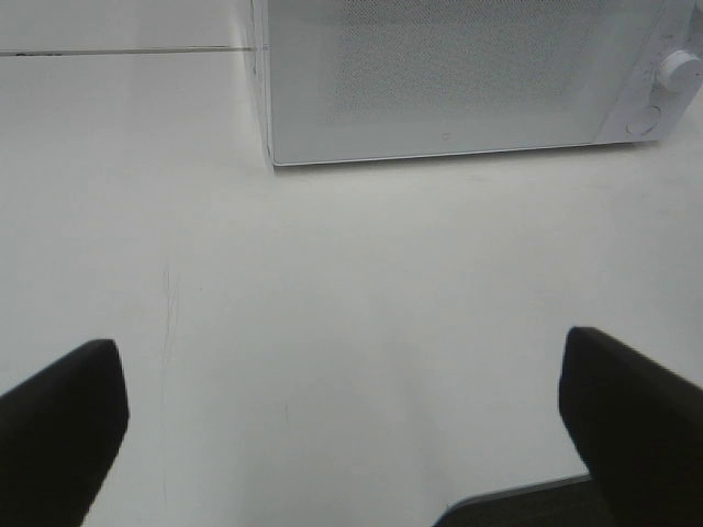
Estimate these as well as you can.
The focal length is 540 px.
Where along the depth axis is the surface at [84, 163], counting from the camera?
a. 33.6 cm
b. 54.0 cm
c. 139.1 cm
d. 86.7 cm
b
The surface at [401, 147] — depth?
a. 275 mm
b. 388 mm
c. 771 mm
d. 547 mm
d
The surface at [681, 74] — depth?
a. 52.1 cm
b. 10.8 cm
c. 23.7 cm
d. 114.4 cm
a
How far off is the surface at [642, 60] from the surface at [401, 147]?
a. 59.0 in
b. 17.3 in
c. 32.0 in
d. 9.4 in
d
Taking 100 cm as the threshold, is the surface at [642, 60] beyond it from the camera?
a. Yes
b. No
b
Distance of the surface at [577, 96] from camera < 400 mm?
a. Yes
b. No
b
